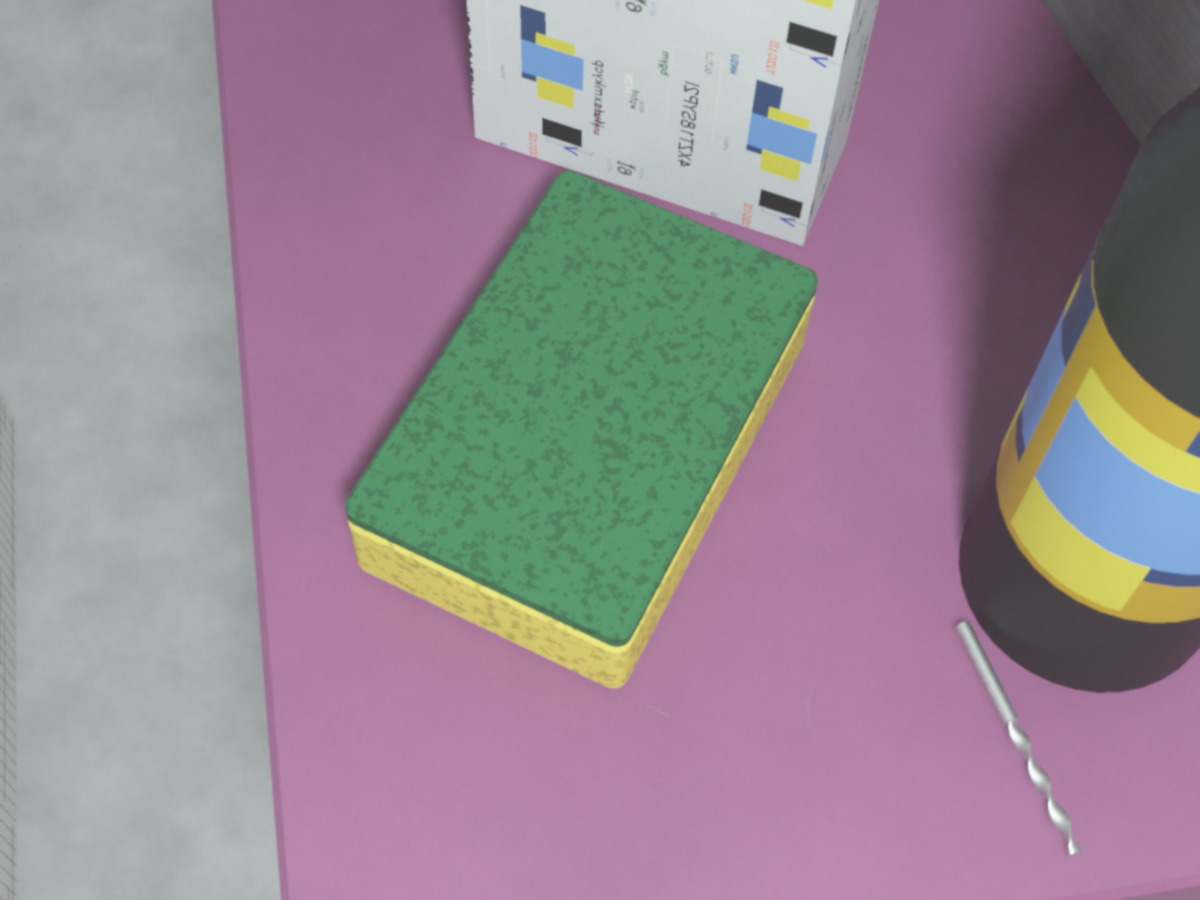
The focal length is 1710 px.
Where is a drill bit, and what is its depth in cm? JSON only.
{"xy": [1014, 729], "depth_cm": 38.0}
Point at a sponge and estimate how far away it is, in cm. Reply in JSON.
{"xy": [583, 426], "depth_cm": 38.3}
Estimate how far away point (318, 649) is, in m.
0.389
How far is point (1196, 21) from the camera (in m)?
0.425
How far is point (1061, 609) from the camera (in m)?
0.361
